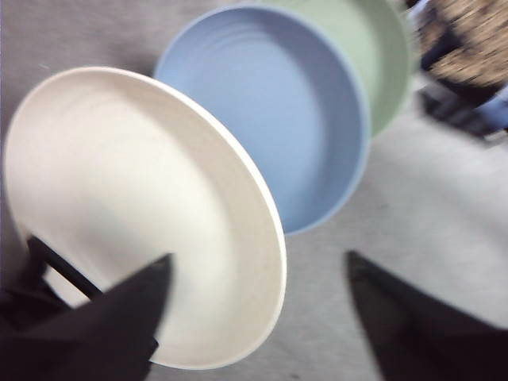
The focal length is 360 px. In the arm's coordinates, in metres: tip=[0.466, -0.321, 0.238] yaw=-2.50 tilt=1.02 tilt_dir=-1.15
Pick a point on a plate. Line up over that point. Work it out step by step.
Plate: pixel (124, 175)
Spot straight below the gripper: (183, 364)
Error right in the picture ≈ -0.061 m
Error up in the picture ≈ 0.100 m
Picture right, in the arm's axes = (cos(yaw), sin(yaw)) = (cos(-2.50), sin(-2.50)) = (-0.801, -0.598)
Picture up, in the arm's axes = (-sin(yaw), cos(yaw)) = (0.598, -0.801)
Move = error right × picture right + error up × picture up = -0.061 × (-0.801, -0.598) + 0.100 × (0.598, -0.801) = (0.109, -0.044) m
New position = tip + move = (0.466, -0.321) + (0.109, -0.044) = (0.575, -0.365) m
Length of the move = √(0.109² + (-0.044)²) = 0.118 m
Lined up before moving (within 0.02 m)? 0.118 ≥ 0.02, so no
